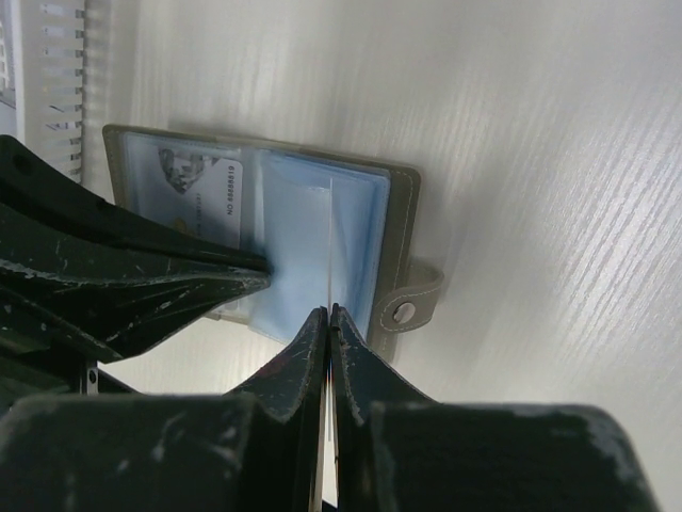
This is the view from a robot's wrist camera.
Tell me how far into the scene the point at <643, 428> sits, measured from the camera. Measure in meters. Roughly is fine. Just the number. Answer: 0.17
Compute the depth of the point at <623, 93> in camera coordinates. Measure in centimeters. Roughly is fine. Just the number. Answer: 14
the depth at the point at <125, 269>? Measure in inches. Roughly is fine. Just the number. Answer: 6
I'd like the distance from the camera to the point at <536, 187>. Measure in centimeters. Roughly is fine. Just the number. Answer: 16
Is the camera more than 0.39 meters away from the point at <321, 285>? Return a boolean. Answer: False
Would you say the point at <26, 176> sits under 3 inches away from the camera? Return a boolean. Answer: False
